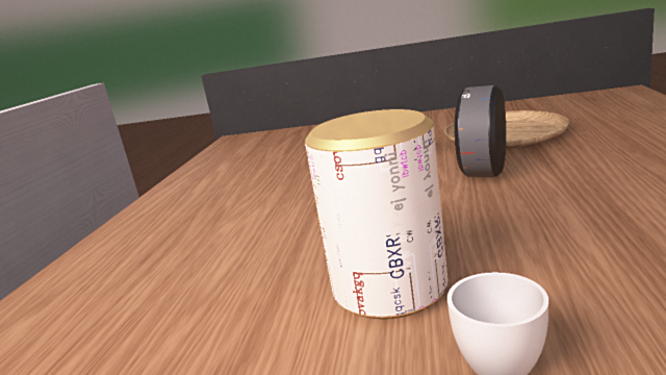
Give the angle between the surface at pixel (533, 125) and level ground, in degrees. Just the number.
1
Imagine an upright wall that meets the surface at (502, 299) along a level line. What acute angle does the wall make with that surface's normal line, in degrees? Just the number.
83
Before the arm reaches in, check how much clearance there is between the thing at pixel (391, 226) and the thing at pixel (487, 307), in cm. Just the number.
3.3
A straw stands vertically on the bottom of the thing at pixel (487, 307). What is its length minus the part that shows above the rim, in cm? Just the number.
3.0
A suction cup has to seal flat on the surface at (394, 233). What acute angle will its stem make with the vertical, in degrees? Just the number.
90
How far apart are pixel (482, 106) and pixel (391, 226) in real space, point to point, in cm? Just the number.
21.7
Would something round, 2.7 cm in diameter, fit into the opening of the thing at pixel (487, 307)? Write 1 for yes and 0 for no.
1
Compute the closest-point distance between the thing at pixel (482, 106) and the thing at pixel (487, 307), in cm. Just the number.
20.5
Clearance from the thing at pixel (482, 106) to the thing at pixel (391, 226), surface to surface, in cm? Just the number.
13.5
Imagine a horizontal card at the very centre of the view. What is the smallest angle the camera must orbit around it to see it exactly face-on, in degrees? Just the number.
71
